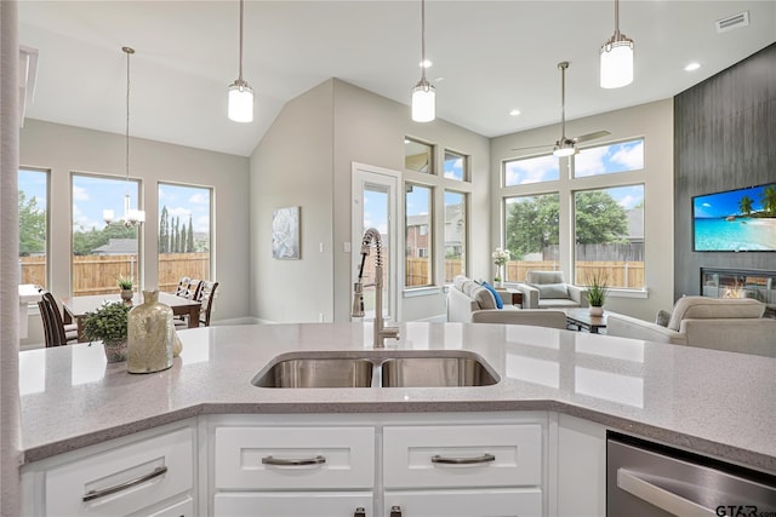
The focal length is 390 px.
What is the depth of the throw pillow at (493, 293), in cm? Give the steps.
Edge pixels: (483, 281), (501, 309)
Actual span ≈ 36.6 cm
Span in the image = √((501 − 483)² + (309 − 281)²) = 33 px
Distance from the camera = focal length × actual span ÷ span in the image = 390 × 36.6 ÷ 33 = 432.5 cm
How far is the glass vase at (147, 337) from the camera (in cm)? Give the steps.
Edge pixels: (150, 289), (149, 373)
Actual span ≈ 25.5 cm
Span in the image = √((150 − 149)² + (373 − 289)²) = 84 px
Distance from the camera = focal length × actual span ÷ span in the image = 390 × 25.5 ÷ 84 = 118.4 cm
